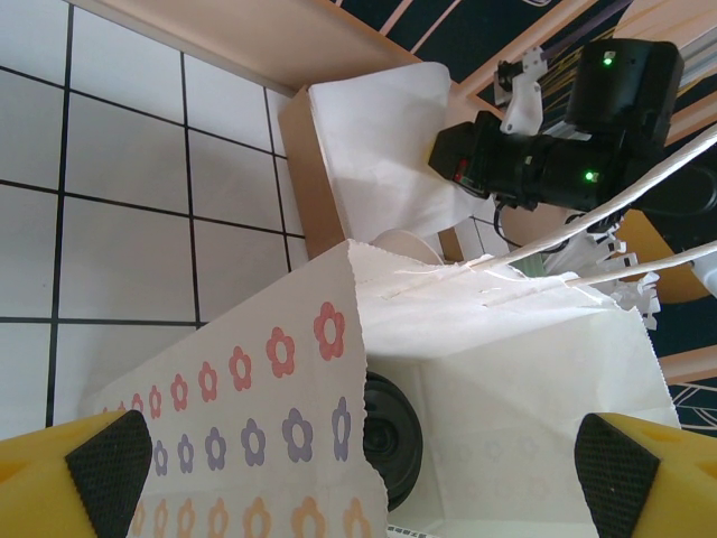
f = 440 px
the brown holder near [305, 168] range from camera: 19.0 inches.
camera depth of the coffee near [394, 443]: 11.2 inches.
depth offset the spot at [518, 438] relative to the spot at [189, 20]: -7.6 inches.
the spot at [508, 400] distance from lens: 11.3 inches.
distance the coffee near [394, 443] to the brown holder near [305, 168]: 12.2 inches.
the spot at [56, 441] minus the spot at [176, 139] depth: -13.4 inches.
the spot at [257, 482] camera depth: 5.1 inches.
